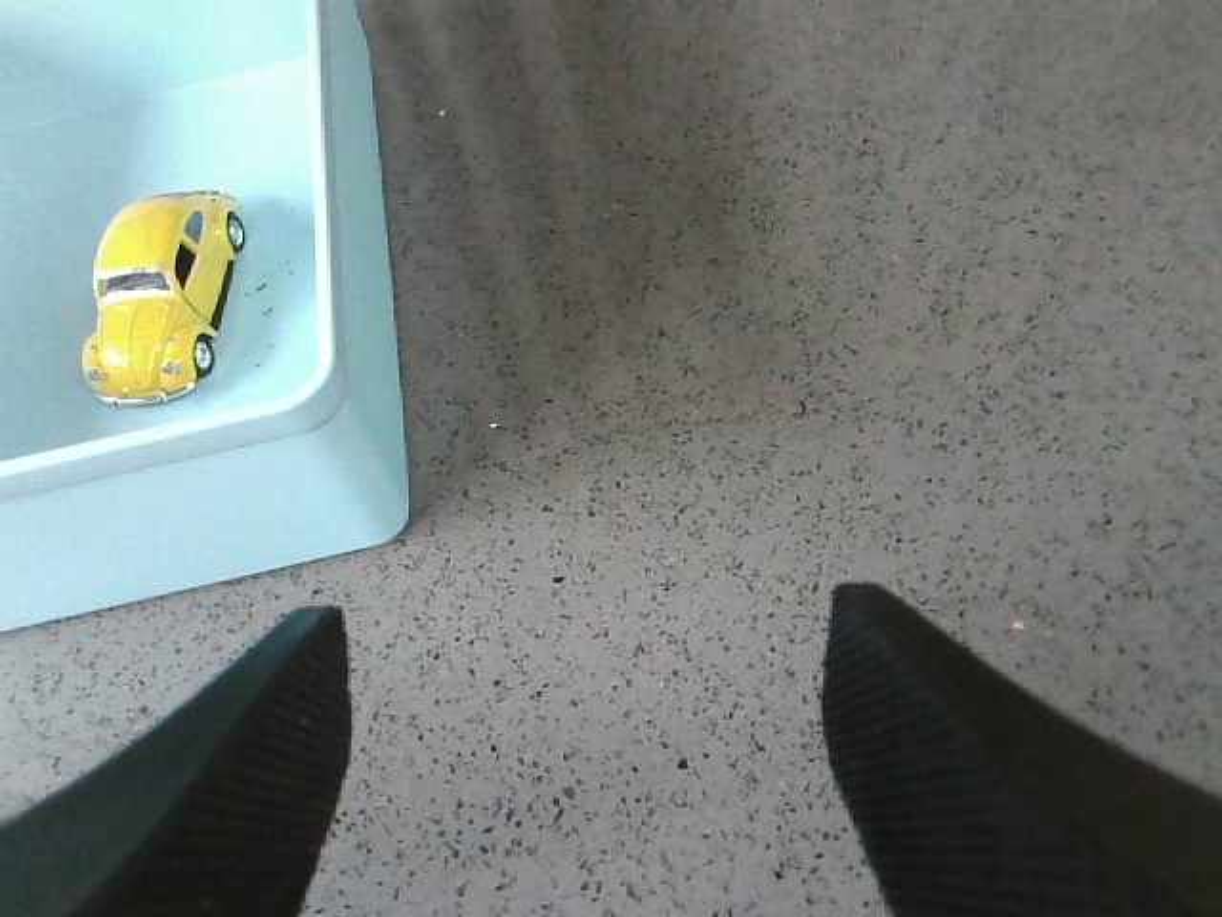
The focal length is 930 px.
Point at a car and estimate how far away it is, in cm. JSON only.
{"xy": [167, 249], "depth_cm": 38.2}
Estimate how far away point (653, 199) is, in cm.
41.1
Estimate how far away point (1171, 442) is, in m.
0.32
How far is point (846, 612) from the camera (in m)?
0.11
